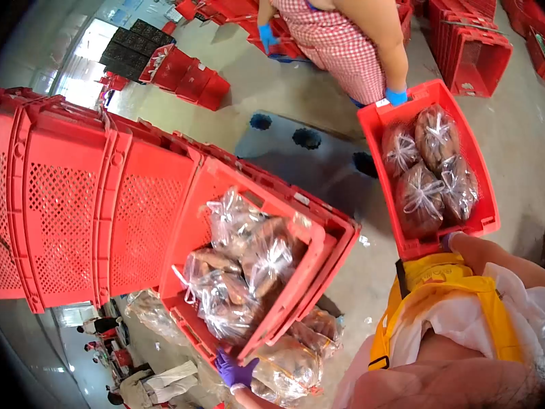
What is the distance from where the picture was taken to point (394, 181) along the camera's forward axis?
799 millimetres

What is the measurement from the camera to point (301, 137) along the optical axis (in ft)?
4.97

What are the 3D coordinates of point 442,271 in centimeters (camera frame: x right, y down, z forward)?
(35.4, 14.4, 31.6)

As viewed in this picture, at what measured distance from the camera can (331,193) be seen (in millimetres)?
1315

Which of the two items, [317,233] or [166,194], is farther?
[166,194]

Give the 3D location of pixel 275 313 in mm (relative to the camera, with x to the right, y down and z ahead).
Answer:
(2, 262, 457)

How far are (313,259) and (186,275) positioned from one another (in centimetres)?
54.0

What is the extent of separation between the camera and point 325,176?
133.8 cm

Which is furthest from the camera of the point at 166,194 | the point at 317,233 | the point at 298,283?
the point at 166,194

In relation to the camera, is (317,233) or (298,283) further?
(298,283)

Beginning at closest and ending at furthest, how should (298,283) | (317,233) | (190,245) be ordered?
1. (317,233)
2. (298,283)
3. (190,245)

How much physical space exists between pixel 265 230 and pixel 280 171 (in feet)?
3.08

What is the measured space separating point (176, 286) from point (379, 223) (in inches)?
49.76

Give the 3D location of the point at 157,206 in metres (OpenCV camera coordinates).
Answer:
(-0.371, 0.007, 0.600)

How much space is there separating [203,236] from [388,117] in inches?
36.31

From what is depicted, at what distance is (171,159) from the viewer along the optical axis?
0.60 m

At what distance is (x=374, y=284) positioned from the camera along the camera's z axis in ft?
4.28

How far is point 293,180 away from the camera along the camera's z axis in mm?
1431

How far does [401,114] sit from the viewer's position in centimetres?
74.2

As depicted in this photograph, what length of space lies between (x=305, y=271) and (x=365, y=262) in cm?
110.1

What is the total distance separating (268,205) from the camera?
47.8 cm

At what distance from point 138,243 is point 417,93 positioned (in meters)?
1.21
